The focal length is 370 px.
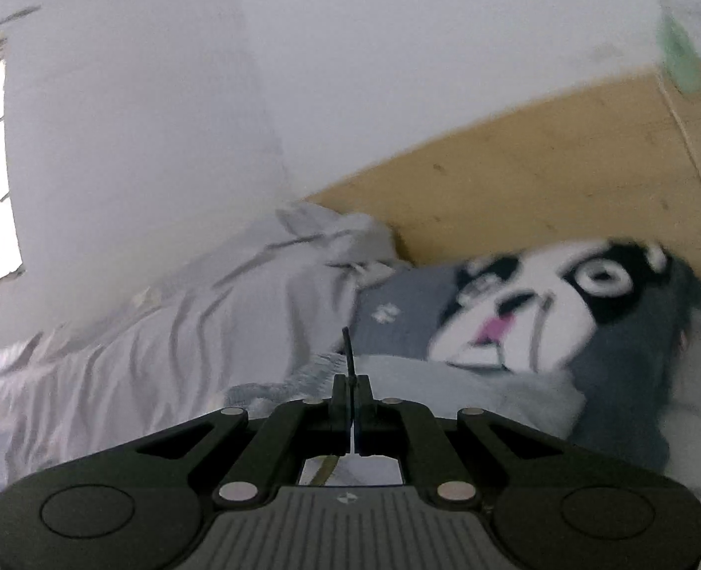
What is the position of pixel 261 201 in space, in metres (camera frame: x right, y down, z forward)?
(-0.358, -0.342, 1.454)

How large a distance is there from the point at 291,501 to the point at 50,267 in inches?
57.15

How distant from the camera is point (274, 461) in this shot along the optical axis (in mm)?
65

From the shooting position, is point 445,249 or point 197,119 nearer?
point 445,249

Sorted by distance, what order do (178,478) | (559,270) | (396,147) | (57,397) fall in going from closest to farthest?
1. (178,478)
2. (559,270)
3. (57,397)
4. (396,147)

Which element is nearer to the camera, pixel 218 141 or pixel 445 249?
pixel 445 249

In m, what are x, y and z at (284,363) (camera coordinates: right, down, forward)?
(-0.134, 0.158, 0.735)

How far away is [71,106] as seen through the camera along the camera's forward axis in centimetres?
103.7

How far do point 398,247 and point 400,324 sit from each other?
399 mm

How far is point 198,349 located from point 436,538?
82.0 centimetres

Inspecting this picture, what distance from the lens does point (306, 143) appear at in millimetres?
1340

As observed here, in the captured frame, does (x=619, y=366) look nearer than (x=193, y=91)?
Yes

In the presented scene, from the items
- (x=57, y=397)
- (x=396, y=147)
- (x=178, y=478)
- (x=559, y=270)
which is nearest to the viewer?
(x=178, y=478)

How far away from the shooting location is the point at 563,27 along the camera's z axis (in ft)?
1.624

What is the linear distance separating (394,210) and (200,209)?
77.5cm

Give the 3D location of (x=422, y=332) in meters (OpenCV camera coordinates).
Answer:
(0.117, 0.077, 0.590)

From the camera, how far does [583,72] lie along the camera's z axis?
51.0 cm

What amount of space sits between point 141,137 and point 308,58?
0.707 metres

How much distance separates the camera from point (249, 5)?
1.309m

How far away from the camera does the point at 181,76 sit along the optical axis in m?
1.277

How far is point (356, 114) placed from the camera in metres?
1.061

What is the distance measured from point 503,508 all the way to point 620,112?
2.186 feet

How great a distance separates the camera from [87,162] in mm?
1094
